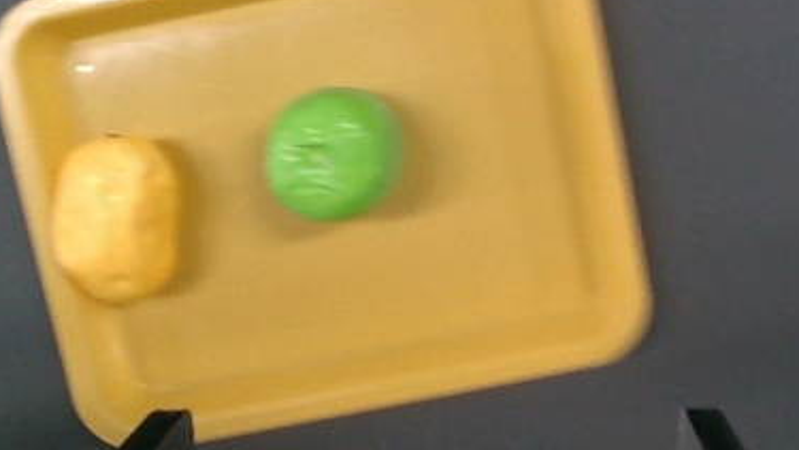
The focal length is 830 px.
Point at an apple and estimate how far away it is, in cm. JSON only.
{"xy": [337, 156], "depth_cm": 42.9}
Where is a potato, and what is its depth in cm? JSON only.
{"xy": [120, 216], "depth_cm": 42.7}
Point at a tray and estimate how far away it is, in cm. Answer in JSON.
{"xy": [589, 212], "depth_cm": 47.6}
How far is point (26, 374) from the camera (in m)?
0.490
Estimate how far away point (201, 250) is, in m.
0.483
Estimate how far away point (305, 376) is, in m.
0.488
